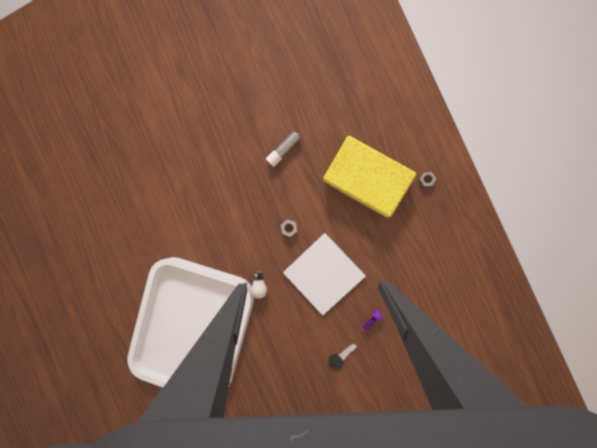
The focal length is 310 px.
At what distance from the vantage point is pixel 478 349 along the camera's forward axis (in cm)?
37.8

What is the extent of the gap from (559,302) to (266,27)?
58.59 inches

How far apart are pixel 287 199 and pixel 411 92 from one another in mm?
204

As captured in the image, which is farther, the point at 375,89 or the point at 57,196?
the point at 57,196

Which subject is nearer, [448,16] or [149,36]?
[149,36]

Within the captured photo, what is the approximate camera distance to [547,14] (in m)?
1.22

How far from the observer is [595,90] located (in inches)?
47.26

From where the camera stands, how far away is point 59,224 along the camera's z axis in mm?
440

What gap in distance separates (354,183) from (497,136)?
119.6 cm

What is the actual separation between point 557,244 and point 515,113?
1.811ft

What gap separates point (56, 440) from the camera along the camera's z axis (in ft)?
1.47

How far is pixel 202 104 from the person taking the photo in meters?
0.41

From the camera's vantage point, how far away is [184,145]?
416 millimetres

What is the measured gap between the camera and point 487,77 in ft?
4.08

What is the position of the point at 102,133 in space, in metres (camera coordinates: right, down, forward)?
(-0.276, -0.126, 0.429)

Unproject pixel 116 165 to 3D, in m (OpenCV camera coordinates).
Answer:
(-0.255, -0.082, 0.428)

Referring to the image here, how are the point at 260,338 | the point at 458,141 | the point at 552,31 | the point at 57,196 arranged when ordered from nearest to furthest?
1. the point at 458,141
2. the point at 260,338
3. the point at 57,196
4. the point at 552,31
